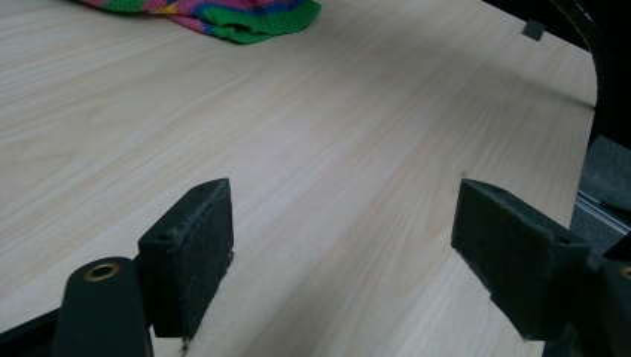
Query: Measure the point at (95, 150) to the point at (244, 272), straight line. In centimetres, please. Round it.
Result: That's roughly 10 centimetres.
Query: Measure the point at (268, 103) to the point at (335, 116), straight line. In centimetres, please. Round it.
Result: That's roughly 5 centimetres.
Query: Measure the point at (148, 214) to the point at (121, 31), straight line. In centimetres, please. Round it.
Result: That's roughly 16 centimetres.
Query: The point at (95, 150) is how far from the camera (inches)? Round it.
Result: Approximately 7 inches.
